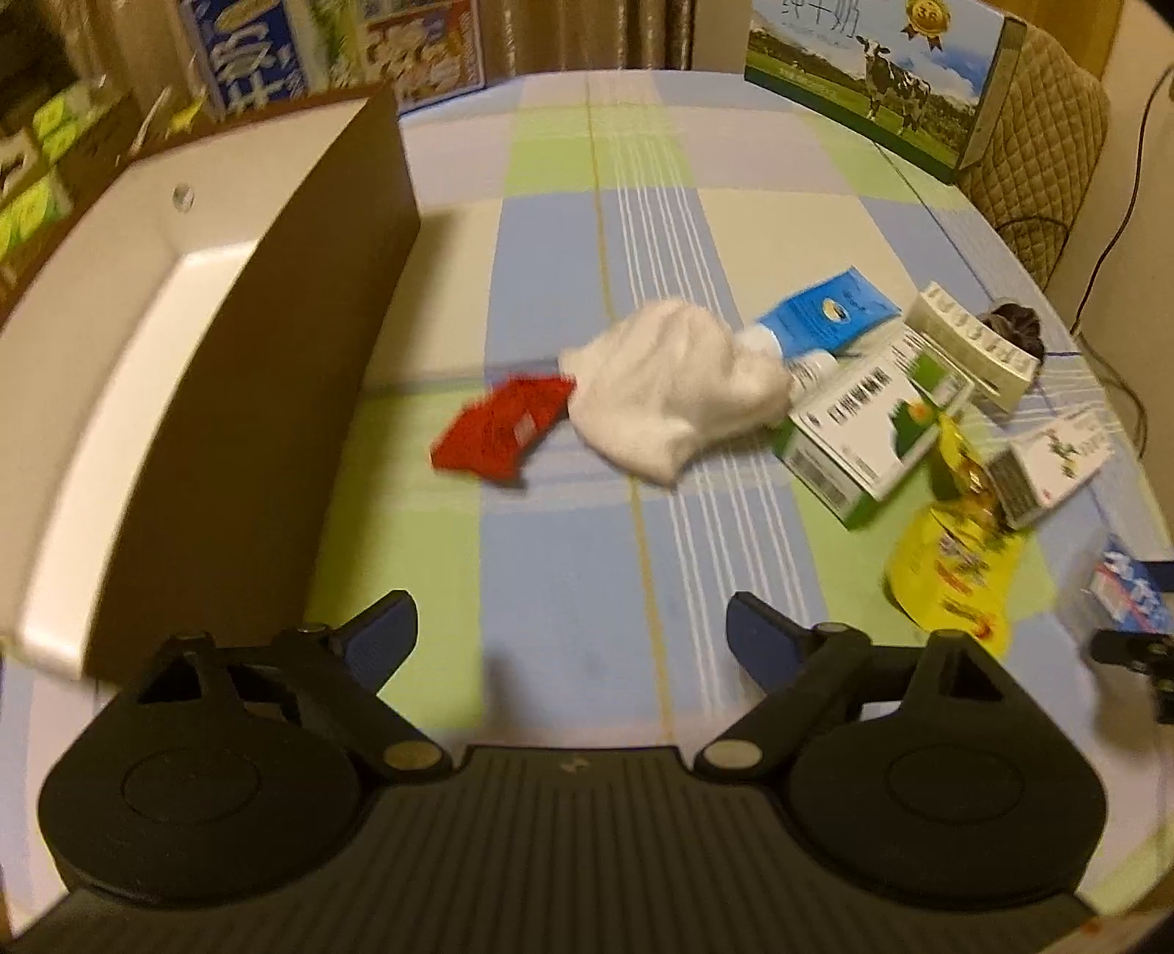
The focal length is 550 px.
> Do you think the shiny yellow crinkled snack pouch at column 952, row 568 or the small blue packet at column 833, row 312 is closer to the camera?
shiny yellow crinkled snack pouch
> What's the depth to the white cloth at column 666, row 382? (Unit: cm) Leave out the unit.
22.5
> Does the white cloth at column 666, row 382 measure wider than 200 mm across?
No.
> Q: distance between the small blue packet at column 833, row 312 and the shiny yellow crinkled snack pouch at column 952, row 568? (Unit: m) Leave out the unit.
0.161
